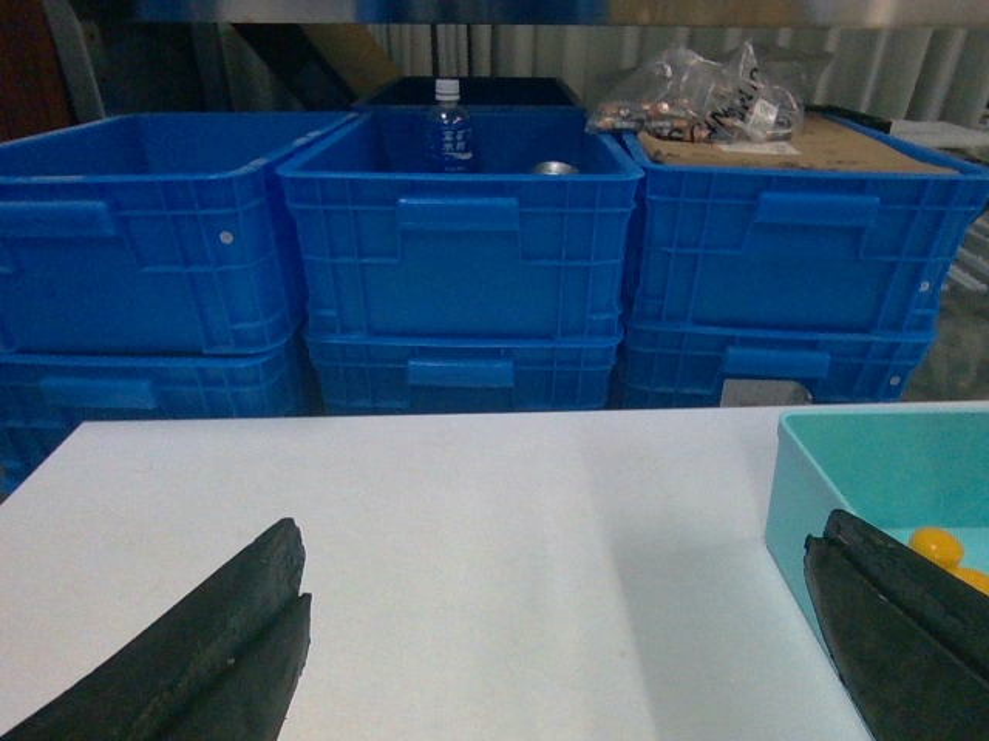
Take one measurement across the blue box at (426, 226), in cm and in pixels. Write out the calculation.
Actual span ≈ 29.2 cm
Endpoints: (299, 226), (626, 226)
Span in the image = 626 − 299 = 327 px
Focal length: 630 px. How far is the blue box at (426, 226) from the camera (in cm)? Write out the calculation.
Depth = focal length × actual span / span in the image = 630 × 29.2 / 327 = 56.3 cm
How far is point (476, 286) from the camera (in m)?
0.585
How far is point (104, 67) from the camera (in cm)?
88.8
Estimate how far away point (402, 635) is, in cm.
37.9
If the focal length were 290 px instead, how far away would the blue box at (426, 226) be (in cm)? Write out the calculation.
Depth = focal length × actual span / span in the image = 290 × 29.2 / 327 = 25.9 cm
